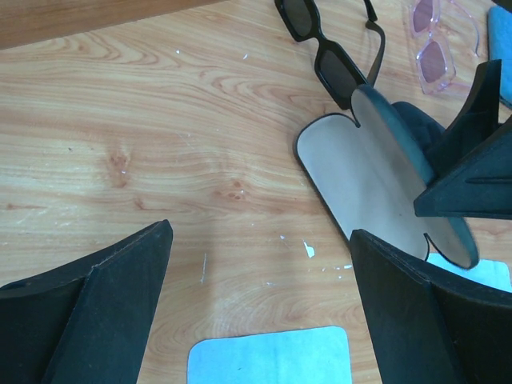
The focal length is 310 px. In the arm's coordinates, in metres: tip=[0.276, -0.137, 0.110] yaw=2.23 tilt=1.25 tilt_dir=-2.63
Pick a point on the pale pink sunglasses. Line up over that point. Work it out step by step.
Pale pink sunglasses: pixel (436, 50)
Going straight down, the gripper lands at: (208, 259)
Offset right in the image ≈ 0.254 m
Offset up in the image ≈ 0.269 m
Image right, in the arm's axes = (cos(yaw), sin(yaw)) = (cos(2.23), sin(2.23)) = (-0.612, 0.790)
Image up, in the arm's axes = (-sin(yaw), cos(yaw)) = (-0.790, -0.612)
Move = offset right * image right + offset up * image up = 0.254 * (-0.612, 0.790) + 0.269 * (-0.790, -0.612) = (-0.368, 0.036) m
New position = tip + move = (0.276, -0.137) + (-0.368, 0.036) = (-0.092, -0.101) m
Length of the move = sqrt((-0.368)^2 + 0.036^2) = 0.370 m
Lined up before the move (within 0.02 m)? 0.370 >= 0.02, so no
